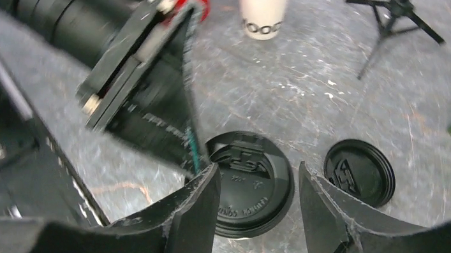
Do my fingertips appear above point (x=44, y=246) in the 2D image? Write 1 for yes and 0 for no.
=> 1
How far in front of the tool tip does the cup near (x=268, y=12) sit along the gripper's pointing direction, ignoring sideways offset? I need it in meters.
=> roughly 0.317 m
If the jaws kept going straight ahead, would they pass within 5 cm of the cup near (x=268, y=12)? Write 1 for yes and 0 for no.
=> 0
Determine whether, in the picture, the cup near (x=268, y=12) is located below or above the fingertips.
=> above
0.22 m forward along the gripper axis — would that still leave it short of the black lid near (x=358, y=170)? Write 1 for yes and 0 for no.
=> 0
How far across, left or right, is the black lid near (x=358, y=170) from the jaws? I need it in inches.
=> 4.9 in right
